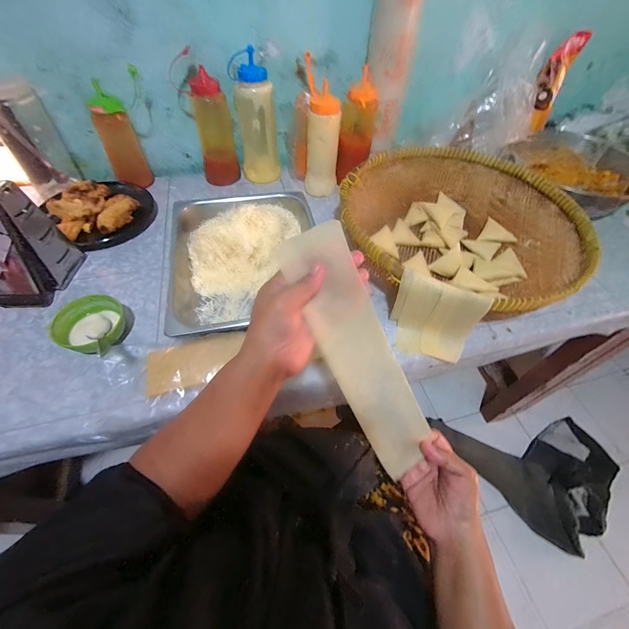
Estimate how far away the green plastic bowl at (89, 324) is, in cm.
46.4
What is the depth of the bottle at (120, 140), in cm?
66.9
